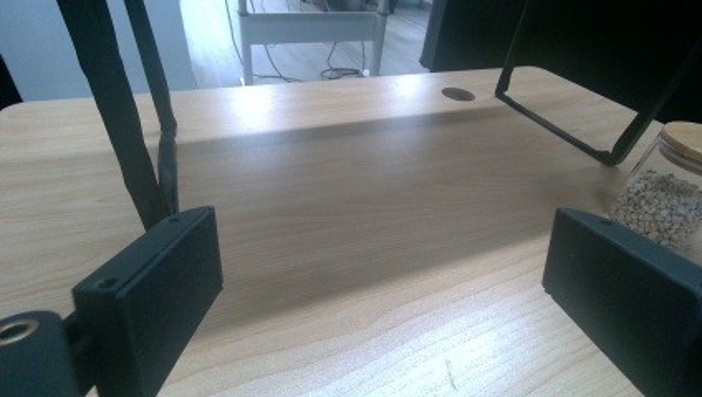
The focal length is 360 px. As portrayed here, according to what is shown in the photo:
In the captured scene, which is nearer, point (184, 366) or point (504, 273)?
point (184, 366)

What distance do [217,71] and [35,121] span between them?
206.5 cm

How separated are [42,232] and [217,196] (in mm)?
117

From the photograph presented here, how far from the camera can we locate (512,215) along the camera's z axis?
30.1 cm

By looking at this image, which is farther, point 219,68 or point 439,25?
point 219,68

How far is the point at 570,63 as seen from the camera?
65.0cm

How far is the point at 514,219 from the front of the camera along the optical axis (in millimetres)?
298

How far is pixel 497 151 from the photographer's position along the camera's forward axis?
0.385 meters

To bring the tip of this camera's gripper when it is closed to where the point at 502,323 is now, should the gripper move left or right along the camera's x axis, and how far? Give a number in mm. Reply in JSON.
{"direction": "right", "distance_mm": 83}

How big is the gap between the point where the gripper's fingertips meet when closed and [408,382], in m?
0.116

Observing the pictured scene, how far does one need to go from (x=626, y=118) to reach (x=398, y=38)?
2.909 metres

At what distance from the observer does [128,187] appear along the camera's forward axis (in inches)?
7.04

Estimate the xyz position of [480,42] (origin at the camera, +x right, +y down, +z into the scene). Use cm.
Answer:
(52.2, -63.1, 143.9)

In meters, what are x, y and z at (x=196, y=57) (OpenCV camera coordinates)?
(-1.040, -0.953, 2.400)

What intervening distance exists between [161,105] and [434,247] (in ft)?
0.925

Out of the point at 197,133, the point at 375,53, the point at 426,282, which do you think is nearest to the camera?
the point at 426,282

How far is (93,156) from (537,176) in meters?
0.418

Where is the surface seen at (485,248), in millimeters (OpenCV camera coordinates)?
(101, 38, 268)

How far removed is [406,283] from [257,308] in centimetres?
9.5

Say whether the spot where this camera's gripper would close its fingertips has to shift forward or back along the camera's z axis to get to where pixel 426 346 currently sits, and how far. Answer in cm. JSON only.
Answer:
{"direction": "forward", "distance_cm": 8.9}

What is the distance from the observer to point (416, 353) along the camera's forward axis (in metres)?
0.199

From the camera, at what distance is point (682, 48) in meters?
0.312

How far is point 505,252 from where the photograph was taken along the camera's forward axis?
0.875ft

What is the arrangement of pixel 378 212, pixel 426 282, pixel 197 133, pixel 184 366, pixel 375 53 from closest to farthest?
pixel 184 366 → pixel 426 282 → pixel 378 212 → pixel 197 133 → pixel 375 53

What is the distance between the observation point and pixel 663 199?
10.63 inches

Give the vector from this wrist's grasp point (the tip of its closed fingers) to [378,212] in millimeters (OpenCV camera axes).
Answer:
(12, 4, 178)
